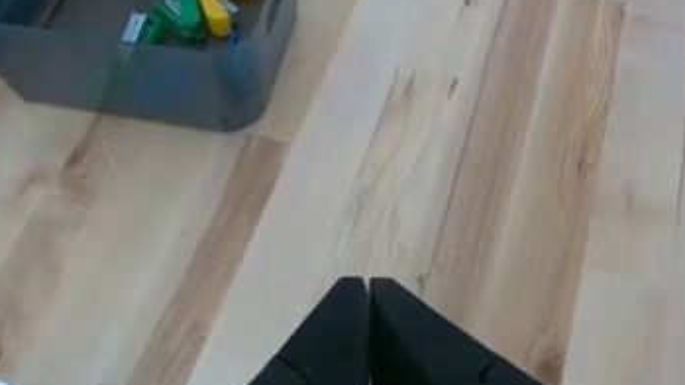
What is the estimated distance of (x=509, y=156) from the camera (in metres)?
0.381

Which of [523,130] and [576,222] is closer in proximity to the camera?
[576,222]

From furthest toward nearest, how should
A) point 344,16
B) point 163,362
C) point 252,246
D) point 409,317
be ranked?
point 344,16, point 252,246, point 163,362, point 409,317

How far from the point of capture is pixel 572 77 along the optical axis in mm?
408

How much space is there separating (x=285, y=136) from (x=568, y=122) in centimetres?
17.2

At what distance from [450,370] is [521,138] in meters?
0.332

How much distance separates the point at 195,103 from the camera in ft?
1.224

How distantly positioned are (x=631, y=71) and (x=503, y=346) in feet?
0.665

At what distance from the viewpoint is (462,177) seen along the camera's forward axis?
0.374 meters

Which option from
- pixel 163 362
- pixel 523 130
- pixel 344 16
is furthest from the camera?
pixel 344 16

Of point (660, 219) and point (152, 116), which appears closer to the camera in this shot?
point (660, 219)

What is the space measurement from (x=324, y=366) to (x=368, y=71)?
35.8cm

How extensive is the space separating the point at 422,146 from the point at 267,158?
0.094 metres

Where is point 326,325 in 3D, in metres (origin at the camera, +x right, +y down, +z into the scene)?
(-0.002, 0.018, 0.085)

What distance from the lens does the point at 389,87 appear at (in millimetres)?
409

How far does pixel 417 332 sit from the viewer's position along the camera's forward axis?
8.3cm

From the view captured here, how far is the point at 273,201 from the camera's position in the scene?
370mm

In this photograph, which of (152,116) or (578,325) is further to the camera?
(152,116)

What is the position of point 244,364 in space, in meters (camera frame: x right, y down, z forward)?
(-0.050, 0.088, 0.322)

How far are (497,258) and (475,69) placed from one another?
13.2cm

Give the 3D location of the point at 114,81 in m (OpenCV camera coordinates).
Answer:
(-0.136, -0.066, 0.371)

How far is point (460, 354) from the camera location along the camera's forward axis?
0.077 m

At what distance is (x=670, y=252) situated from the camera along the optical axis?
0.347 metres
